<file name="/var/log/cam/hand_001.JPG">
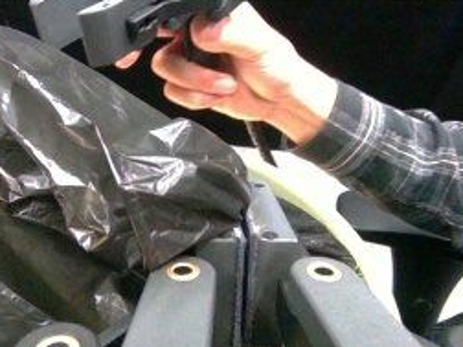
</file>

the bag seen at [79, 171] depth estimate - 0.08 metres
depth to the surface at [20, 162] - 0.09 metres
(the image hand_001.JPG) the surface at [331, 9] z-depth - 1.18 metres
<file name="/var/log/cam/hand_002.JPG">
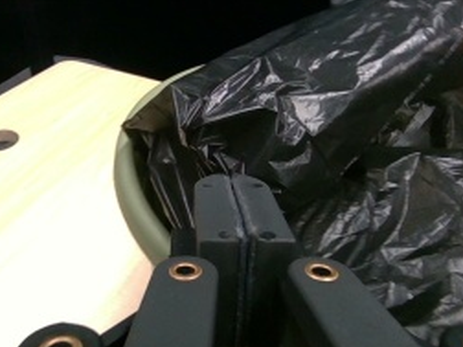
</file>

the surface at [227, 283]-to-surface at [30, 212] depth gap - 0.31 metres
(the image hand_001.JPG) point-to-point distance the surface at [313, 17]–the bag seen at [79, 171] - 1.23 metres
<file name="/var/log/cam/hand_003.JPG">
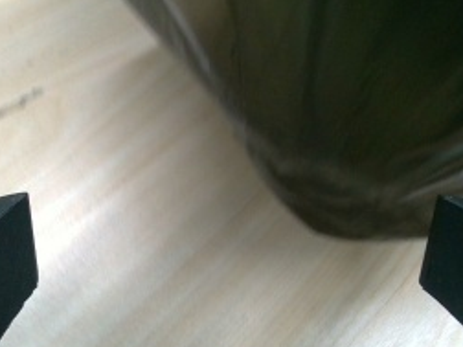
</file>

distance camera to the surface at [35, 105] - 0.19 metres
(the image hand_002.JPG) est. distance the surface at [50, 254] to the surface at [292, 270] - 0.34 metres
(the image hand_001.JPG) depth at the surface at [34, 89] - 0.09 metres
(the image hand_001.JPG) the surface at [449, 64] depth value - 1.26 metres
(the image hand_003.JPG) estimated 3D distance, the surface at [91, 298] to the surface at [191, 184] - 0.06 metres
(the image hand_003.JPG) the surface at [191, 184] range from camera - 0.17 metres
